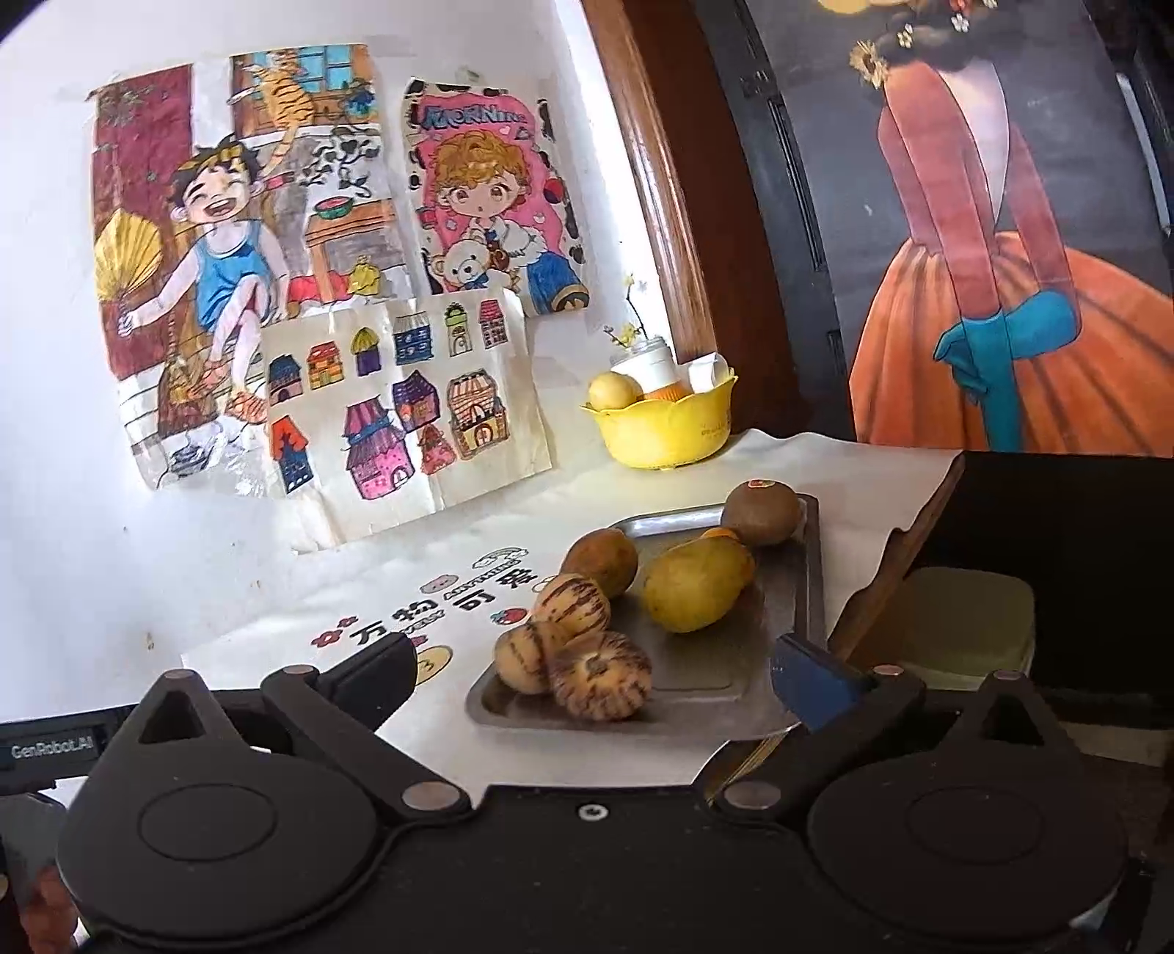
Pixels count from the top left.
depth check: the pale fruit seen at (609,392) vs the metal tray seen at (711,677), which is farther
pale fruit
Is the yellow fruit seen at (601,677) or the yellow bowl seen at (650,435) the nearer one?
yellow fruit
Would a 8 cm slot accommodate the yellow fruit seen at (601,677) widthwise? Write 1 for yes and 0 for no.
1
